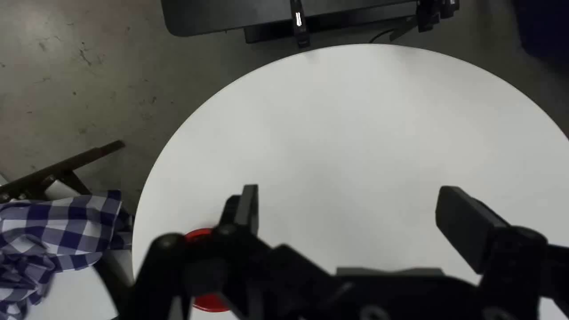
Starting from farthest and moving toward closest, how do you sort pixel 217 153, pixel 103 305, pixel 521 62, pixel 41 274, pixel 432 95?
1. pixel 521 62
2. pixel 103 305
3. pixel 41 274
4. pixel 217 153
5. pixel 432 95

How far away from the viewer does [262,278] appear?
0.302 ft

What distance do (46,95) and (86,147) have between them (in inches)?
11.63

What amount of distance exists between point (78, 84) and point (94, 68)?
4.38 inches

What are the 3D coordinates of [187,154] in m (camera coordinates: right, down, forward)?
(-0.189, -0.013, 0.626)

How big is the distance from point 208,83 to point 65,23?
0.70 meters

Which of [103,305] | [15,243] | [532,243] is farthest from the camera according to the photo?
[103,305]

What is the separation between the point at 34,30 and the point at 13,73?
23.0 centimetres

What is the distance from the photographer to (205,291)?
116mm

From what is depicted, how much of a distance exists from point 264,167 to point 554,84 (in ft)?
4.61

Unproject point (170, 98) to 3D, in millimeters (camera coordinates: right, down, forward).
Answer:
(-531, -288, 1503)

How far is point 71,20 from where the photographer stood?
1.47 metres

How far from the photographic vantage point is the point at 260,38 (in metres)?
1.19

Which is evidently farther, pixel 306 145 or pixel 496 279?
pixel 306 145

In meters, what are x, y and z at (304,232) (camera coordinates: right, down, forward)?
(0.037, 0.141, 0.646)

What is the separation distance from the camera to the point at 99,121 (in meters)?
1.55

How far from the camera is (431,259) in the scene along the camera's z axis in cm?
63.8

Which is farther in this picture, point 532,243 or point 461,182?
point 461,182

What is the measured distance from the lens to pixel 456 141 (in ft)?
1.90

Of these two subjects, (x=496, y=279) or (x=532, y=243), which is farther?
(x=532, y=243)

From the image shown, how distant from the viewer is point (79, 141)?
1.58 meters

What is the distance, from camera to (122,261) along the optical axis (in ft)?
3.14

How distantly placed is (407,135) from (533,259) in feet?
1.68
